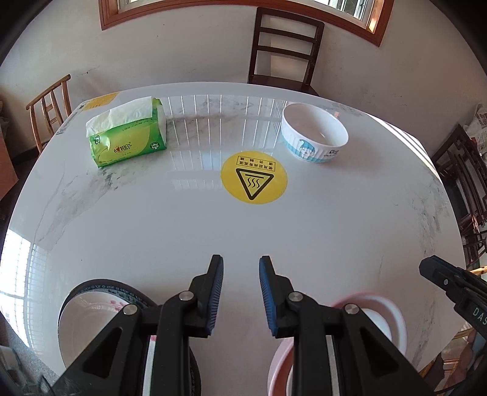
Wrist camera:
1. Which piece, left or right, would the green tissue pack land in if the picture were sliced top to bottom at a point between the green tissue pack and the blue cartoon?
1: left 2: right
1
2. A mislabeled point sits on the green tissue pack although it was supposed to mark the blue cartoon. Is the mistake an offset to the right or left?
1: right 2: left
2
